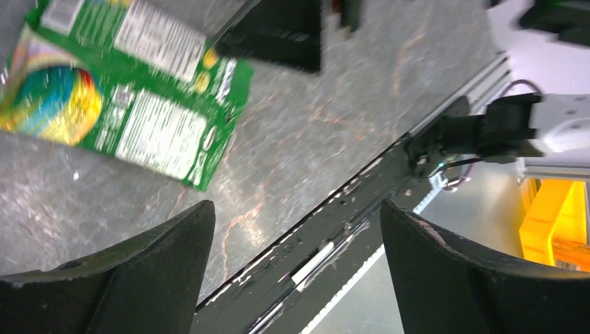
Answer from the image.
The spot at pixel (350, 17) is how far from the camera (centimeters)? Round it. 20
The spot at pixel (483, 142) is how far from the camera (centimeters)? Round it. 42
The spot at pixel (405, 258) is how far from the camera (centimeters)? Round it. 11
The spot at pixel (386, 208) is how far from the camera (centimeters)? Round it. 14
